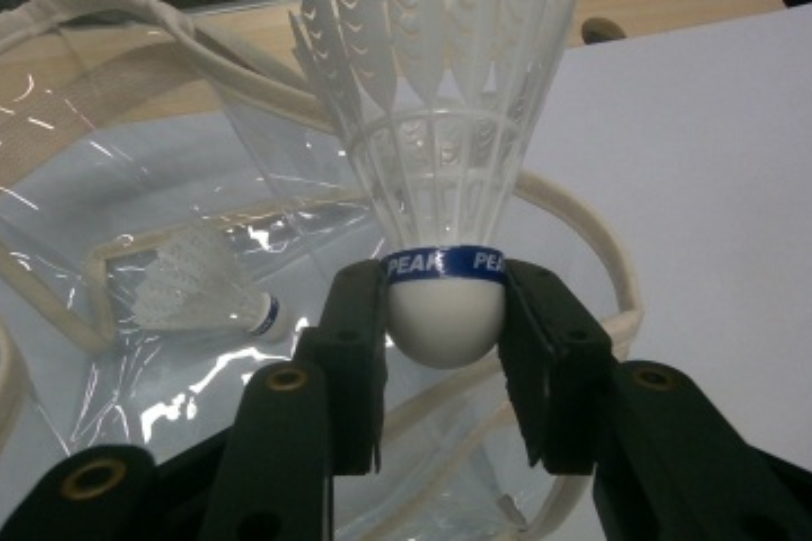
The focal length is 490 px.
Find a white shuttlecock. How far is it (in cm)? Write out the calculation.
Position in the image: (197, 291)
Edges: (208, 327), (217, 230)
Size in pixels = √((217 − 208)² + (327 − 230)²) = 97 px
True size ≈ 5.1 cm
Depth = focal length × true size / size in pixels = 490 × 5.1 / 97 = 25.8 cm
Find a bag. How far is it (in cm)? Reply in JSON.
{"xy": [77, 165], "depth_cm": 31.3}
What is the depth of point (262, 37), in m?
0.39
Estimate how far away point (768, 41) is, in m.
0.48
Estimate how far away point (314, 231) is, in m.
0.33
